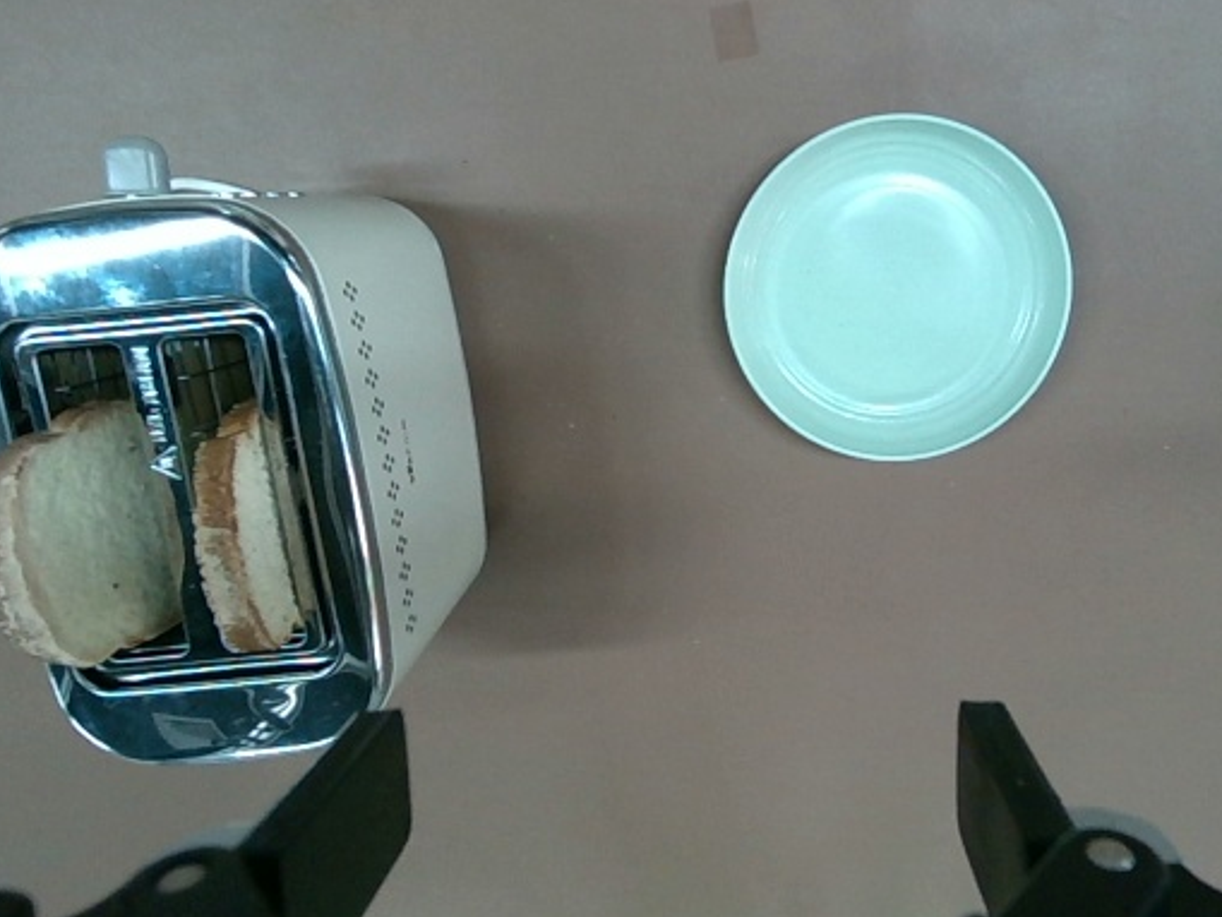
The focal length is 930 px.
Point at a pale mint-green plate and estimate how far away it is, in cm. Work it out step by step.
Pixel: (896, 279)
Edges: (726, 288), (1069, 288)
Span in pixels = 1069 - 726 = 343 px
Physical span ≈ 19.7 cm
Depth = focal length · physical span / span in pixels = 930 · 19.7 / 343 = 53.4 cm
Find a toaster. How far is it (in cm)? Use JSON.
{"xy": [181, 298], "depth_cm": 36.9}
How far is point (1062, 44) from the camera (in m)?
0.53
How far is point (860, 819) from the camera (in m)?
0.62
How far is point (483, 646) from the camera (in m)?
0.60
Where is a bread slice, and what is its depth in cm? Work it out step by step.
Pixel: (75, 522)
Edges: (38, 435), (119, 648)
Span in pixels = √((119 - 38)² + (648 - 435)²) = 228 px
Physical span ≈ 9.6 cm
Depth = focal length · physical span / span in pixels = 930 · 9.6 / 228 = 39.2 cm
